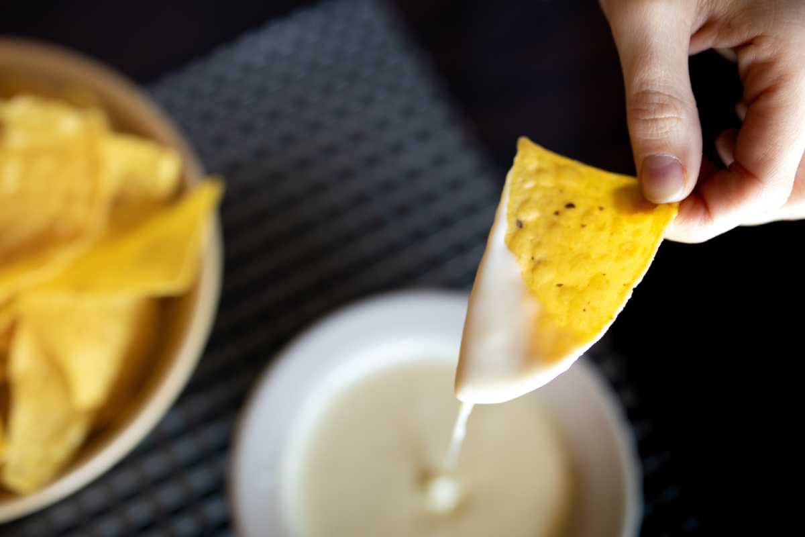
What would a ruler say the chip held in hand at 552,270 is, lengthwise? Tell me briefly. Answer: At its longest, the chip held in hand at 552,270 measures roughly 7.0 centimeters.
From where this photo was taken, how far away is the chip held in hand at 552,270? Tell me briefly. Answer: Looking through the camera, the chip held in hand at 552,270 is about 31.3 centimeters away.
